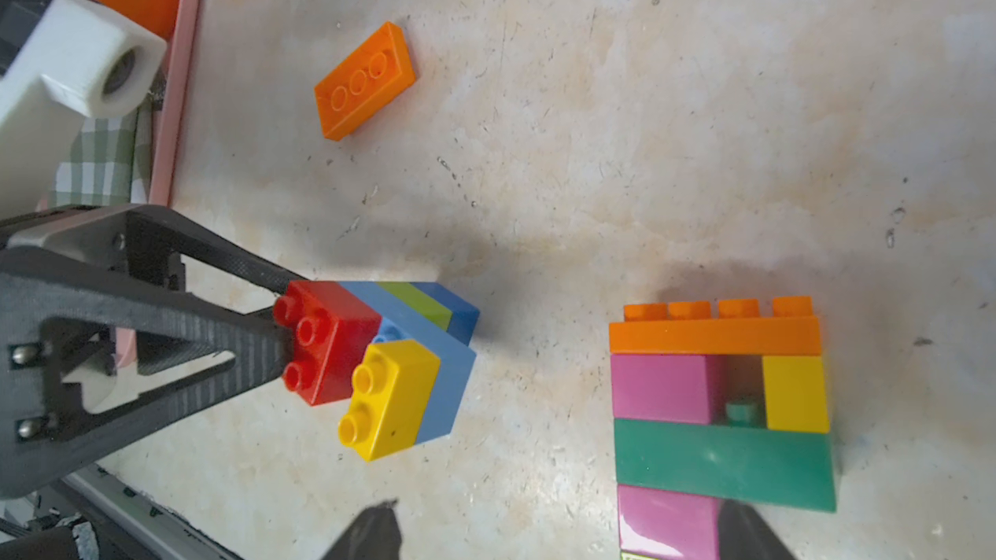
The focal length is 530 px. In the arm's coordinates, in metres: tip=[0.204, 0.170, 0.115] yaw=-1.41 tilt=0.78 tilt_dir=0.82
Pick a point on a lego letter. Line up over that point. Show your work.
Lego letter: pixel (721, 455)
Going straight down, the gripper lands at: (688, 430)
Gap right in the image: about 0.009 m
Gap up in the image: about -0.006 m
Image right, in the arm's axes = (cos(yaw), sin(yaw)) = (cos(-1.41), sin(-1.41)) = (0.160, -0.987)
Image up, in the arm's axes = (-sin(yaw), cos(yaw)) = (0.987, 0.160)
Move = gap right * image right + gap up * image up = 0.009 * (0.160, -0.987) + (-0.006) * (0.987, 0.160) = (-0.004, -0.010) m
New position = tip + move = (0.204, 0.170) + (-0.004, -0.010) = (0.200, 0.160) m
Length of the move = sqrt((-0.004)^2 + (-0.010)^2) = 0.011 m
Lined up already (within 0.02 m)? 0.011 < 0.02, so yes
